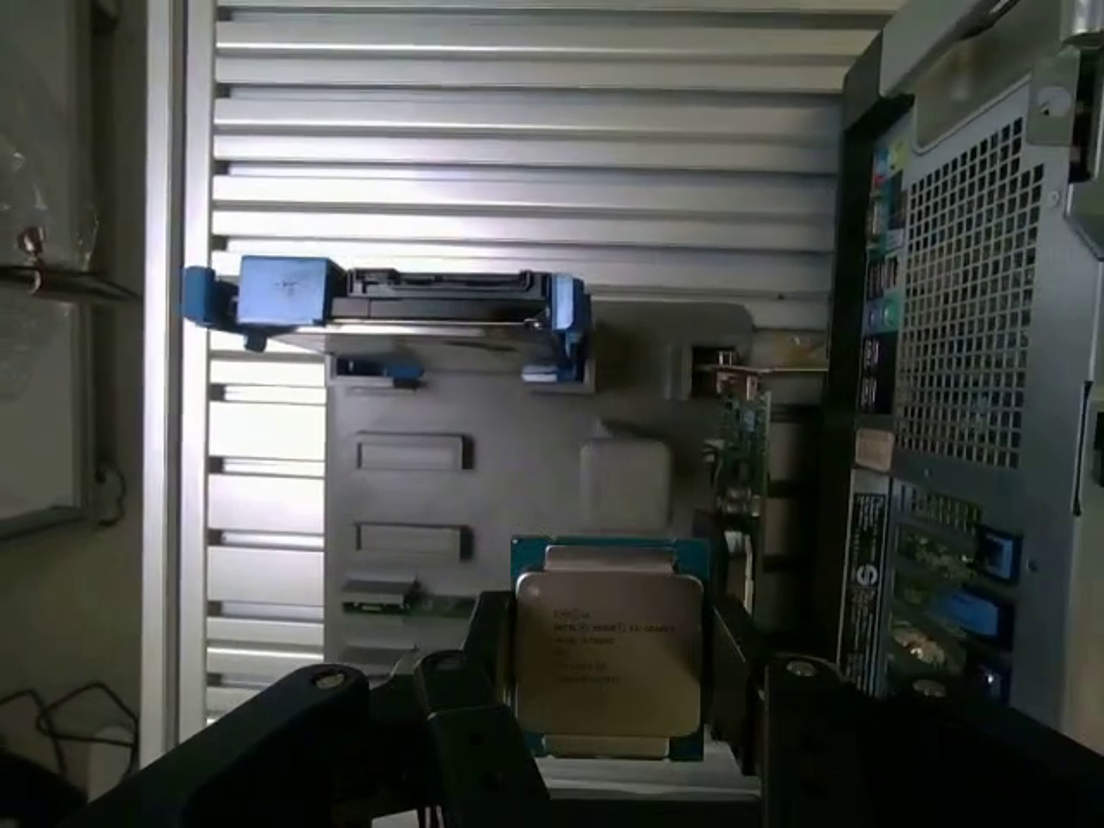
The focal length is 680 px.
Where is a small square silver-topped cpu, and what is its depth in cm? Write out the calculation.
Position in the image: (608, 642)
Edges: (607, 735), (609, 569)
Apparent size = sqrt((609 - 607)^2 + (735 - 569)^2) = 166 px
True size ≈ 3.3 cm
Distance = focal length * true size / apparent size = 680 * 3.3 / 166 = 13.5 cm
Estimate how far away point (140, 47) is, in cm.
116.4
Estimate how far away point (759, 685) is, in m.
0.105
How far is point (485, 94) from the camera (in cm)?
35.1
